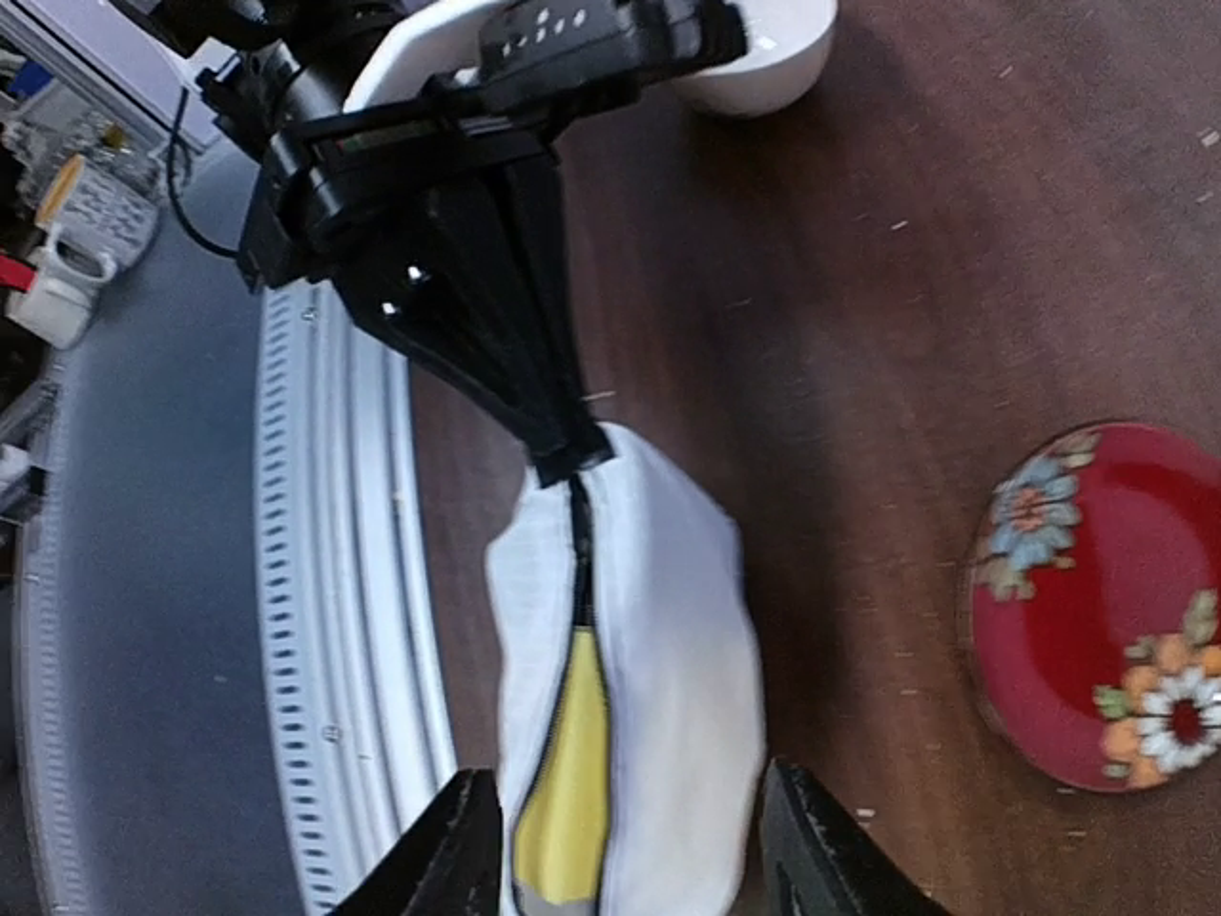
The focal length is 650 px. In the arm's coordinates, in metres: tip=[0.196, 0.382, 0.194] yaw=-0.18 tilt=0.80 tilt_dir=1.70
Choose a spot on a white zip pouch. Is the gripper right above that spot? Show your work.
White zip pouch: at (630, 686)
Going straight down, the gripper lands at: (734, 734)
Gap right in the picture ~ -0.021 m
Gap up in the picture ~ 0.017 m
Picture right, in the arm's axes = (cos(yaw), sin(yaw)) = (cos(-0.18), sin(-0.18)) = (0.984, -0.179)
Picture up, in the arm's axes = (-sin(yaw), cos(yaw)) = (0.179, 0.984)
Move = gap right * picture right + gap up * picture up = -0.021 * (0.984, -0.179) + 0.017 * (0.179, 0.984) = (-0.018, 0.020) m
New position = tip + move = (0.196, 0.382) + (-0.018, 0.020) = (0.178, 0.402) m
Distance to move = sqrt((-0.018)**2 + 0.020**2) = 0.027 m
Lined up (within 0.02 m)? 0.027 >= 0.02, so no
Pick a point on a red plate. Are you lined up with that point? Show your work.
Red plate: at (1096, 567)
Going straight down, the gripper lands at: (734, 734)
Gap right in the picture ~ 0.153 m
Gap up in the picture ~ 0.046 m
Picture right, in the arm's axes = (cos(yaw), sin(yaw)) = (cos(-0.18), sin(-0.18)) = (0.984, -0.179)
Picture up, in the arm's axes = (-sin(yaw), cos(yaw)) = (0.179, 0.984)
Move = gap right * picture right + gap up * picture up = 0.153 * (0.984, -0.179) + 0.046 * (0.179, 0.984) = (0.159, 0.018) m
New position = tip + move = (0.196, 0.382) + (0.159, 0.018) = (0.355, 0.400) m
Distance to move = sqrt(0.159**2 + 0.018**2) = 0.160 m
Lined up (within 0.02 m)? 0.160 >= 0.02, so no
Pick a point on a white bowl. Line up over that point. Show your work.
White bowl: at (790, 33)
Going straight down, the gripper lands at: (734, 734)
Gap right in the picture ~ 0.060 m
Gap up in the picture ~ 0.322 m
Picture right, in the arm's axes = (cos(yaw), sin(yaw)) = (cos(-0.18), sin(-0.18)) = (0.984, -0.179)
Picture up, in the arm's axes = (-sin(yaw), cos(yaw)) = (0.179, 0.984)
Move = gap right * picture right + gap up * picture up = 0.060 * (0.984, -0.179) + 0.322 * (0.179, 0.984) = (0.117, 0.306) m
New position = tip + move = (0.196, 0.382) + (0.117, 0.306) = (0.313, 0.688) m
Distance to move = sqrt(0.117**2 + 0.306**2) = 0.328 m
Already lined up (within 0.02 m)? 0.328 >= 0.02, so no
